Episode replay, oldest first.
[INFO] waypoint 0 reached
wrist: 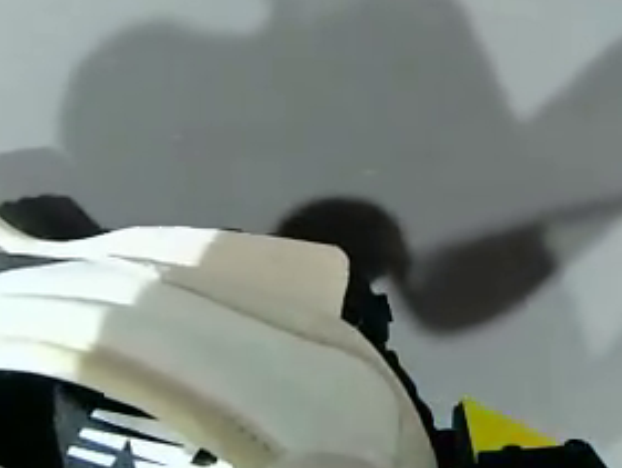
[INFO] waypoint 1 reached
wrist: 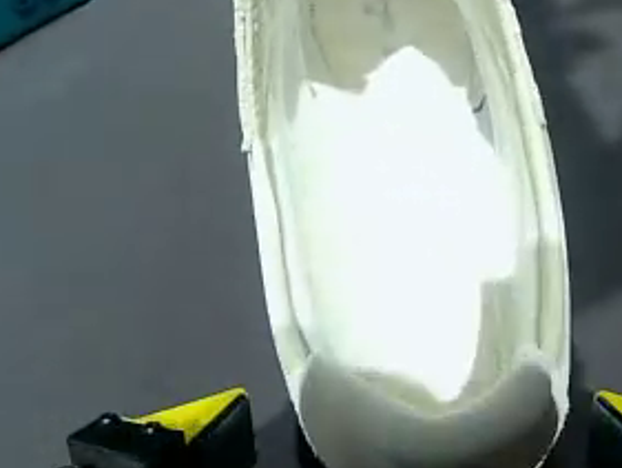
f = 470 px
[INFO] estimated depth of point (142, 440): 7.5 cm
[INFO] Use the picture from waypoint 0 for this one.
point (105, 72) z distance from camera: 22.8 cm
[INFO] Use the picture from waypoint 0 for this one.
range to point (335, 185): 23.8 cm
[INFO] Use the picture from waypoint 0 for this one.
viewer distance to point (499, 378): 25.3 cm
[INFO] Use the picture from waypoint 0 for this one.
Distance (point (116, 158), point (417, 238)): 16.7 cm
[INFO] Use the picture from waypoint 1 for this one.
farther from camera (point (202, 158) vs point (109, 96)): Point (109, 96)
